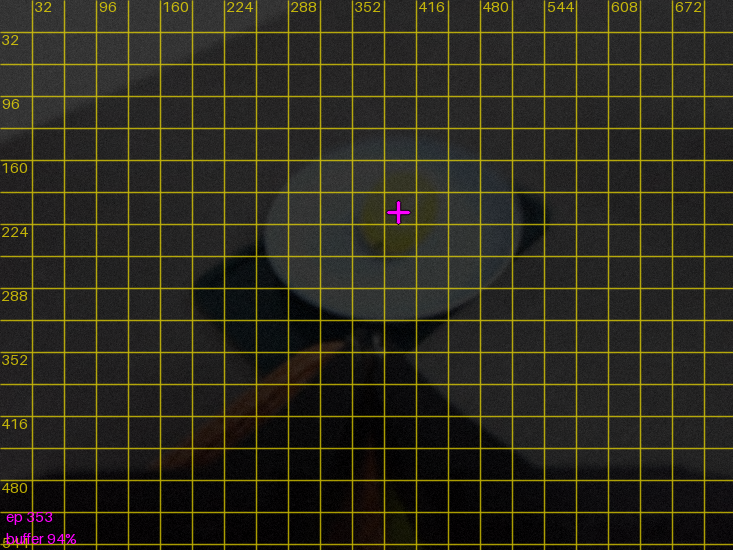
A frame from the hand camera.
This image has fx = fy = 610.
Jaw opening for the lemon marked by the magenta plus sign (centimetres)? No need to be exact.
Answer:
7
